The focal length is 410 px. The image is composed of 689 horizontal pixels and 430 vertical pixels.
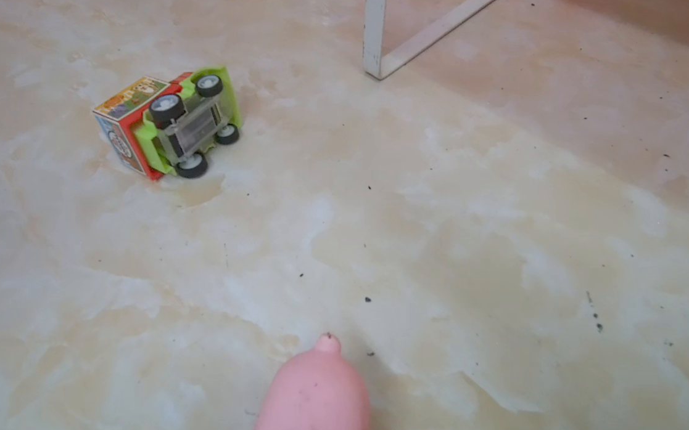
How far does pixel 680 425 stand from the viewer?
12.3cm

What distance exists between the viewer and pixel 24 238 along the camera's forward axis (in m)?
0.164

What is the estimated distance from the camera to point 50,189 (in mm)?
180

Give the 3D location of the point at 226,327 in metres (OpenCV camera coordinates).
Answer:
(-0.041, 0.036, 0.141)

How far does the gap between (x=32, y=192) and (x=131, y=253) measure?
0.060m

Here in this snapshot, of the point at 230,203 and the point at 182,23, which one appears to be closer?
the point at 230,203

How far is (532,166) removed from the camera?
190 millimetres

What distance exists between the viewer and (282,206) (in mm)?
175

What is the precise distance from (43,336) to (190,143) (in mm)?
86

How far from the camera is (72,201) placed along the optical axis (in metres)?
0.176

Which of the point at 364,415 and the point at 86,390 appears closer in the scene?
the point at 364,415

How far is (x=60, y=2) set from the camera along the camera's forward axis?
0.280m

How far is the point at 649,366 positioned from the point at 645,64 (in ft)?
0.584

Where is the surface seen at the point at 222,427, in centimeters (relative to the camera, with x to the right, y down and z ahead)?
(-3.7, 6.0, 12.2)

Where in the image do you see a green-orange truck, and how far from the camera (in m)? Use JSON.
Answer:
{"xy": [169, 124], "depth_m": 0.168}

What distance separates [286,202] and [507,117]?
0.119 meters

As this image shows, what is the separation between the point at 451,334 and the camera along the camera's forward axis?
0.461ft

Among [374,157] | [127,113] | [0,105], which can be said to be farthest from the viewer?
[0,105]
